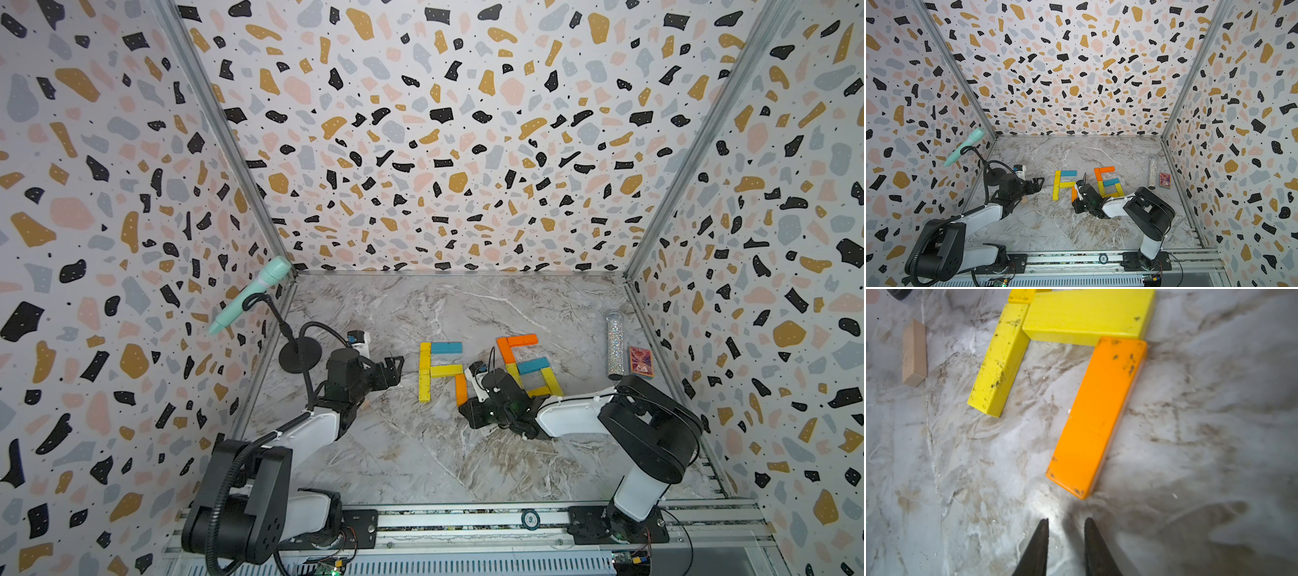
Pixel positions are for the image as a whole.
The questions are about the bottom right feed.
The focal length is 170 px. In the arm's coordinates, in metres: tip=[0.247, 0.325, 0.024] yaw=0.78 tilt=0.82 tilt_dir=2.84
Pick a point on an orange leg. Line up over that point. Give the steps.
Orange leg: pixel (1097, 417)
Spot straight below the gripper: (1073, 524)
Offset right in the image ≈ 0.022 m
Offset up in the image ≈ 0.057 m
Image right, in the arm's axes = (cos(yaw), sin(yaw)) = (cos(0.78), sin(0.78)) = (0.711, 0.703)
Image up, in the arm's axes = (-sin(yaw), cos(yaw)) = (-0.703, 0.711)
Move = offset right * image right + offset up * image up = 0.022 * (0.711, 0.703) + 0.057 * (-0.703, 0.711) = (-0.024, 0.056) m
Target = tip + move = (0.247, 0.325) + (-0.024, 0.056) = (0.223, 0.381) m
Distance to move = sqrt((-0.024)^2 + 0.056^2) = 0.061 m
Lined up before moving (within 0.02 m)? 0.061 >= 0.02, so no
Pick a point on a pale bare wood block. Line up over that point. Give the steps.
Pale bare wood block: pixel (914, 353)
Spot straight below the gripper: (1073, 524)
Offset right in the image ≈ -0.212 m
Offset up in the image ≈ 0.169 m
Image right, in the arm's axes = (cos(yaw), sin(yaw)) = (cos(0.78), sin(0.78)) = (0.711, 0.703)
Image up, in the arm's axes = (-sin(yaw), cos(yaw)) = (-0.703, 0.711)
Move = offset right * image right + offset up * image up = -0.212 * (0.711, 0.703) + 0.169 * (-0.703, 0.711) = (-0.270, -0.029) m
Target = tip + move = (0.247, 0.325) + (-0.270, -0.029) = (-0.023, 0.296) m
Distance to move = sqrt((-0.270)^2 + (-0.029)^2) = 0.272 m
Lined up before moving (within 0.02 m)? 0.272 >= 0.02, so no
